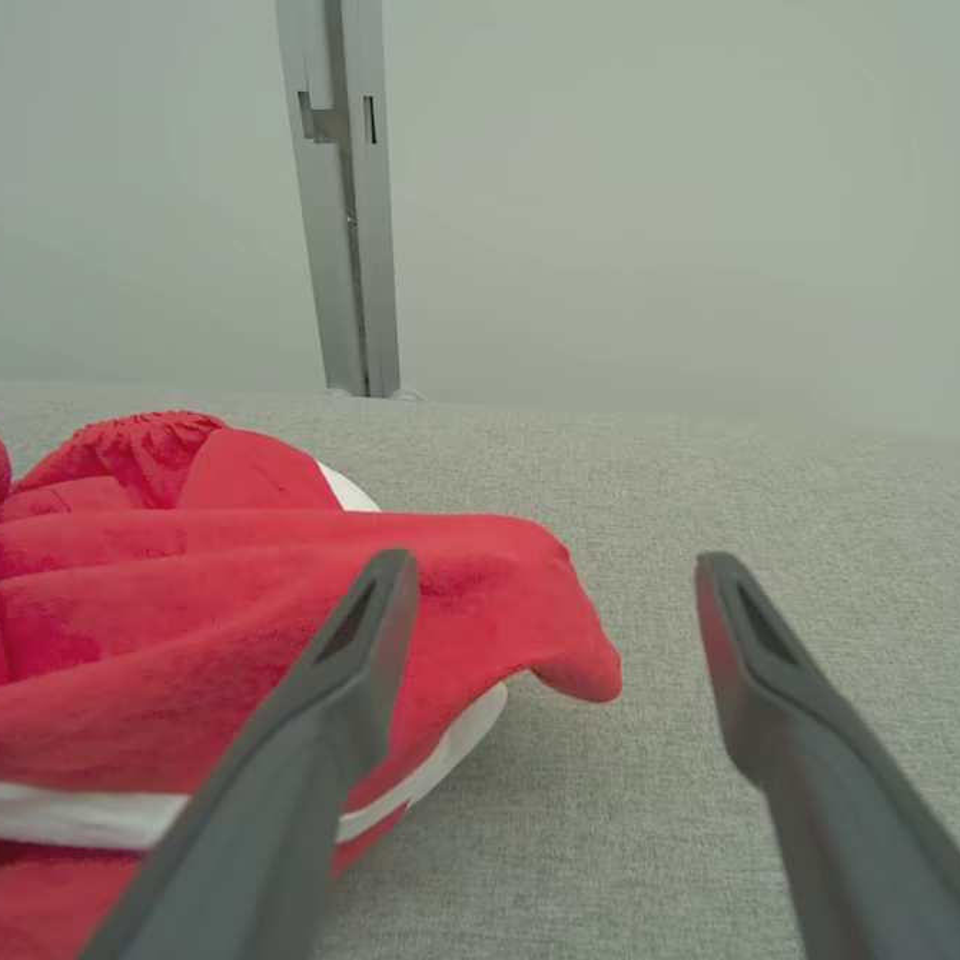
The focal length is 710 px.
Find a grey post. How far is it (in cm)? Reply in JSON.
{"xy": [331, 206], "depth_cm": 63.0}
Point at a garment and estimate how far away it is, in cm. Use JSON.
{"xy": [115, 614], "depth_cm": 15.9}
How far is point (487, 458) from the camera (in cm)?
35.1
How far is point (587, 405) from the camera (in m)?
0.73
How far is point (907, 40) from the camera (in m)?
0.55
